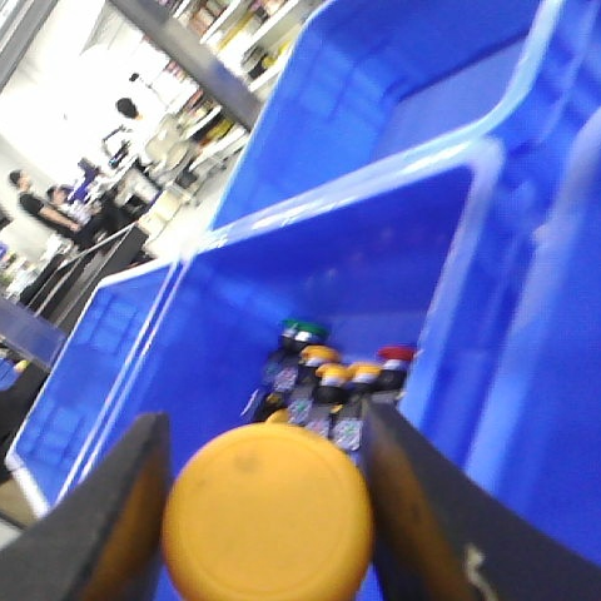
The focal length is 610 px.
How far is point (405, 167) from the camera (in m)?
0.383
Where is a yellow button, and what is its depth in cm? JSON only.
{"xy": [269, 527], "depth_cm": 9.7}
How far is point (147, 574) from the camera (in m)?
0.094
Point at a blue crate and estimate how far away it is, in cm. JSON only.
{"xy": [159, 339], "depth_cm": 63.1}
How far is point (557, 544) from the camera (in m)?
0.072
